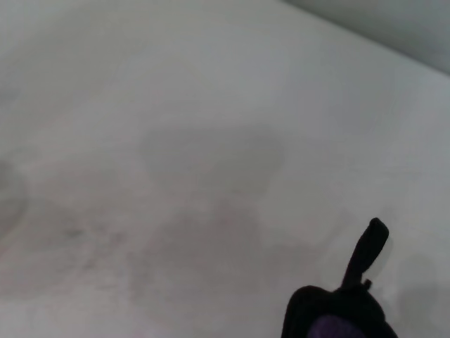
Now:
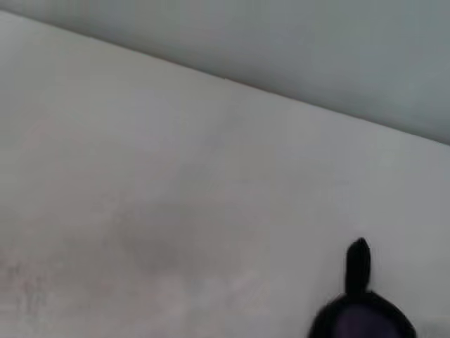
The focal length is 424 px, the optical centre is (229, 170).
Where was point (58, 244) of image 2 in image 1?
[168, 220]
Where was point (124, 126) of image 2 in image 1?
[241, 91]
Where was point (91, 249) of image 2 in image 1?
[205, 232]
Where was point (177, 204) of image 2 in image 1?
[302, 194]
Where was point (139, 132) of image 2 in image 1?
[258, 101]
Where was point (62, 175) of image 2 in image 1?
[173, 140]
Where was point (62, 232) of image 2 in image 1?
[173, 206]
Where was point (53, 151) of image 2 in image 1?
[162, 111]
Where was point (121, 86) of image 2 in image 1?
[237, 42]
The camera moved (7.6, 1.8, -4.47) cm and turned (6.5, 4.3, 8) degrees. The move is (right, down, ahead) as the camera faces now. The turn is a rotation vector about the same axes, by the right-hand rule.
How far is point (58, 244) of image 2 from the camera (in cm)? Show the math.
In image 1: (168, 220)
Lens distortion: small
Without the rotation = (168, 220) rotated by (-6.5, -4.3, -8) degrees = (145, 281)
Parallax in x = 145 - 58 = 87 px
Pixels from centre = 145 - 229 = -84 px
Depth = (focal length * move right - pixels from centre * move ahead) / parallax = (424 * 7.6 - (-84) * (-4.47)) / 87 = (3222.4 - 375.48) / 87 = 2846.92 / 87 = 32.7 cm
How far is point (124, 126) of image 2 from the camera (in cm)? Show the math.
In image 1: (241, 91)
Lens distortion: small
Without the rotation = (241, 91) rotated by (-6.5, -4.3, -8) degrees = (202, 141)
Parallax in x = 202 - 124 = 78 px
Pixels from centre = 202 - 229 = -27 px
Depth = (focal length * move right - pixels from centre * move ahead) / parallax = (424 * 7.6 - (-27) * (-4.47)) / 78 = (3222.4 - 120.69) / 78 = 3101.71 / 78 = 39.8 cm
